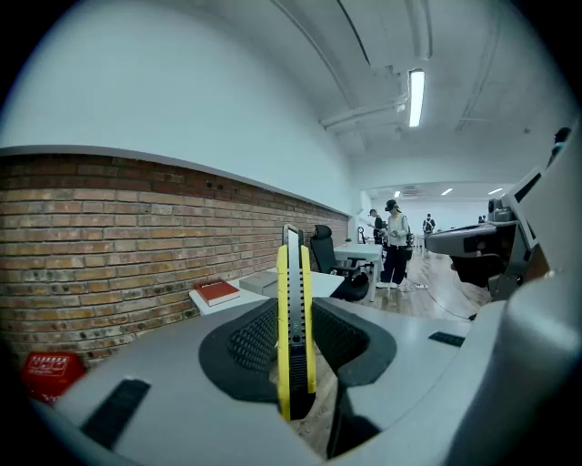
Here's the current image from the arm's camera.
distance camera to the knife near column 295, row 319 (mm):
98
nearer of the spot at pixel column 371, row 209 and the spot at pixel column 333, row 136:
spot at pixel column 333, row 136
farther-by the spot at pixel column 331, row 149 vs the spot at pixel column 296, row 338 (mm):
1962
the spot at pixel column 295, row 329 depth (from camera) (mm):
95
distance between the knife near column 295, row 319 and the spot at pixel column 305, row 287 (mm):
27
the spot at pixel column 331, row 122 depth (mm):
1777
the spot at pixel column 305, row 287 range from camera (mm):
106
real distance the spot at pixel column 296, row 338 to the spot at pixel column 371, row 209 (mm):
4278
